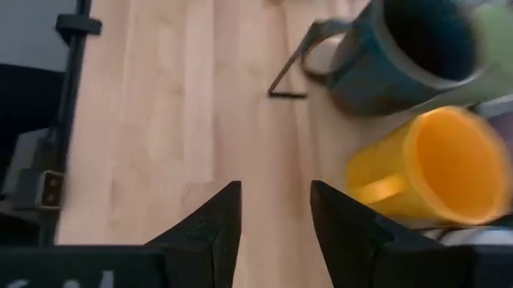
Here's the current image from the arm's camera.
- To come in line with the stationary gripper, must the handle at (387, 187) move to the left?
- Yes.
- Quick check: is the end effector to the left of the dark mug at (415, 51)?
- Yes.
- With the handle as the fixed target, is the dark mug at (415, 51) moved down or up in the image?
- Down.
- As seen from the wrist camera, should the yellow mug at (430, 174) be pushed left or right so that it lines up with the gripper?
- Left.
- The yellow mug at (430, 174) won't move. To reach it, does the dark mug at (415, 51) go up or down in the image?
- Down.
